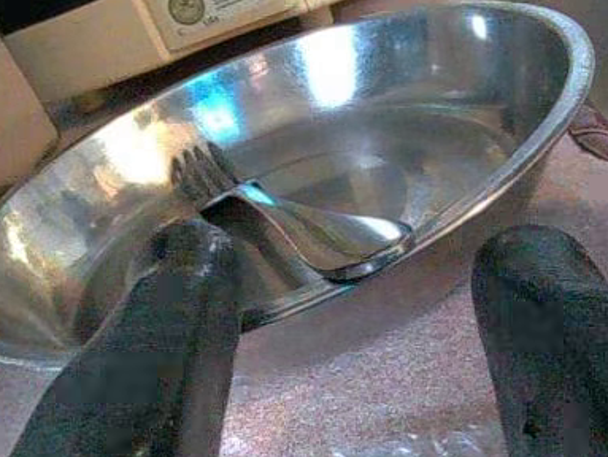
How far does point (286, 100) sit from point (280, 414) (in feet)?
0.448

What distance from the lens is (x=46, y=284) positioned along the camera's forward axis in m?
0.207

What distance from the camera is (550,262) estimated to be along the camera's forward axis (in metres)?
0.087

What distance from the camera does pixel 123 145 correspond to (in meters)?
0.230

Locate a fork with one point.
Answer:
[277,215]

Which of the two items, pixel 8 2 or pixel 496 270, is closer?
pixel 496 270

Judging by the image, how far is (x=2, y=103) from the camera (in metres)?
0.299

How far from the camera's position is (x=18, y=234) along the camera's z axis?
0.666 ft

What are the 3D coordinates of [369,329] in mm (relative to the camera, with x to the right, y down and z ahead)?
(15, 22, 140)

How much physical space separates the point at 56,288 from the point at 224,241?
125 mm

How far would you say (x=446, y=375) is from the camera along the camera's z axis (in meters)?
0.125

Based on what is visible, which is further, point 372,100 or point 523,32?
point 372,100

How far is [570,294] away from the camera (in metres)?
0.077

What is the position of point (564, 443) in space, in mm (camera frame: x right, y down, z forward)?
(29, 24, 71)

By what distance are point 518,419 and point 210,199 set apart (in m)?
0.159

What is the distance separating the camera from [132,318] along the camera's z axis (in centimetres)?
7.5

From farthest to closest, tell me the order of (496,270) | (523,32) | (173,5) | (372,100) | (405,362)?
(173,5), (372,100), (523,32), (405,362), (496,270)

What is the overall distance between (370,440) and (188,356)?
0.197 feet
